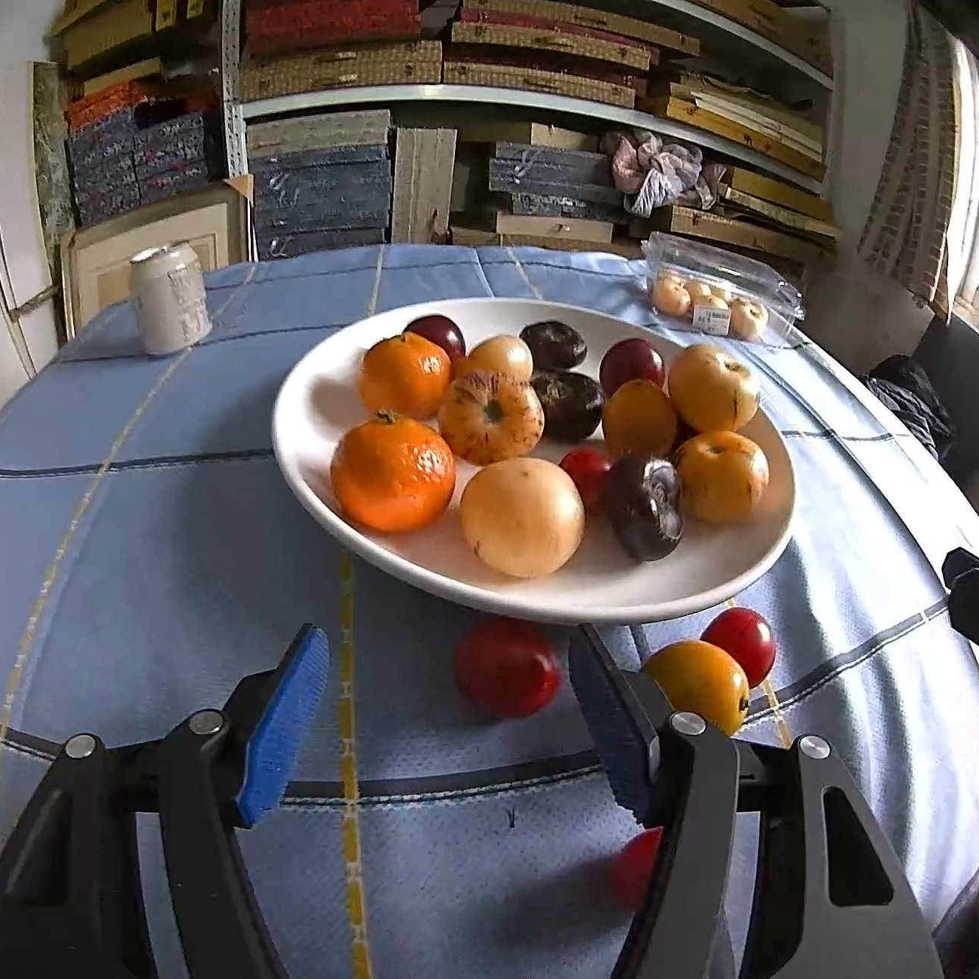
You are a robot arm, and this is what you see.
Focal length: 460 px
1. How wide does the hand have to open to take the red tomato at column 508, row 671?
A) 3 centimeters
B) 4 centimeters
A
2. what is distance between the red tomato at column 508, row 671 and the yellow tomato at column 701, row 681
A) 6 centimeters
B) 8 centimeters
A
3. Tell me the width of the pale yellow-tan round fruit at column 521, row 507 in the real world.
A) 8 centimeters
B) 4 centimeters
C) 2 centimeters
B
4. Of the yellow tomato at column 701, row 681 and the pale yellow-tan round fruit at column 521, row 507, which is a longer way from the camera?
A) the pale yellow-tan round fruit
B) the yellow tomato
A
